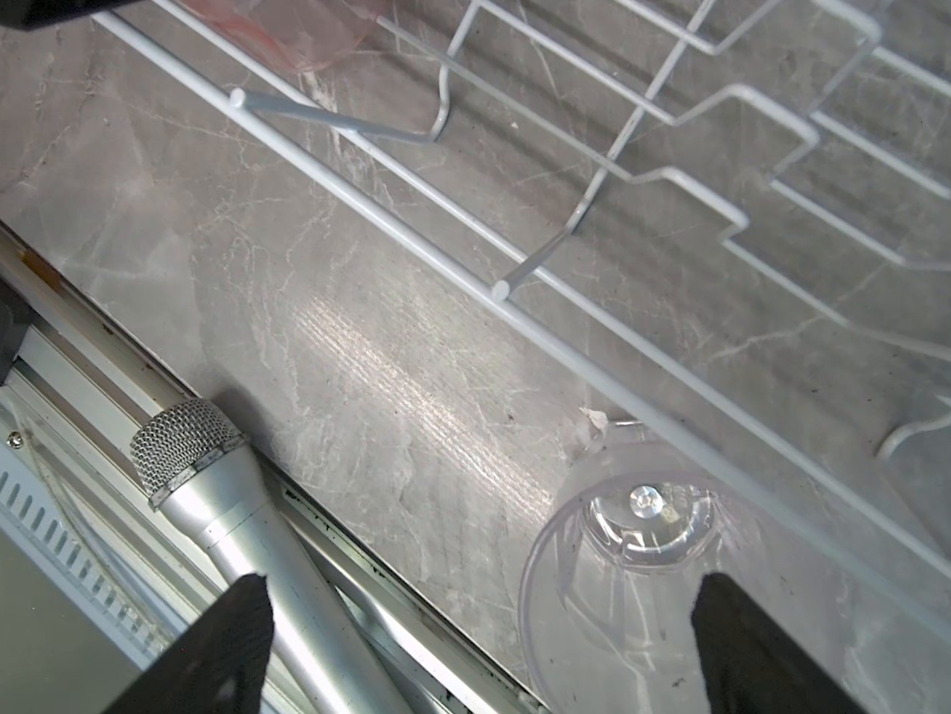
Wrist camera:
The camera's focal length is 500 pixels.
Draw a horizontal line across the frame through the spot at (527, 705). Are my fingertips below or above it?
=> above
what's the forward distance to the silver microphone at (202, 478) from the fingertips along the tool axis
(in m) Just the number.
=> 0.113
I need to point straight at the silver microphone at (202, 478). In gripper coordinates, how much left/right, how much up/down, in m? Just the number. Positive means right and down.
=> (-0.130, 0.079)
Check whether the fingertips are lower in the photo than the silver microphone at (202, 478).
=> yes
